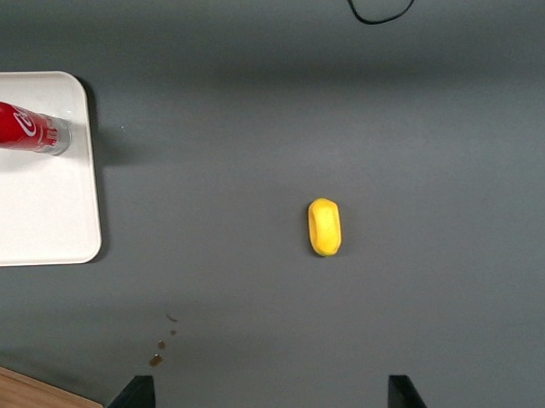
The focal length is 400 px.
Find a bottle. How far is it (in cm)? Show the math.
Position in the image: (4, 125)
Opposite edges: (9, 148), (17, 107)
Span in the image = √((17 - 9)² + (148 - 107)²) = 42 px
Actual span ≈ 4.7 cm
Distance = focal length × actual span / span in the image = 400 × 4.7 / 42 = 44.8 cm
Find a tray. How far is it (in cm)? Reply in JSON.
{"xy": [27, 205], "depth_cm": 56.7}
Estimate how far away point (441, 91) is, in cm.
57.3
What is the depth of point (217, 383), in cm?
62.3
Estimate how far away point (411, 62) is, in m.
0.56
